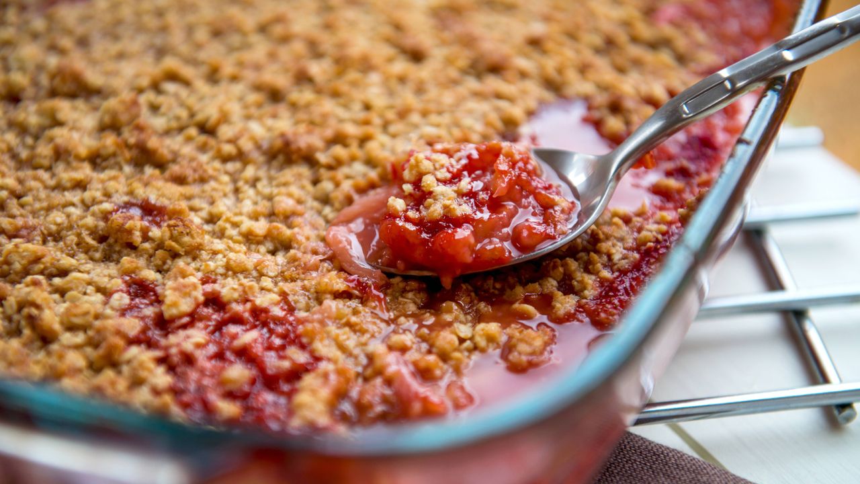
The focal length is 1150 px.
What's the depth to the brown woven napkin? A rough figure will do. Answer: around 31 centimeters
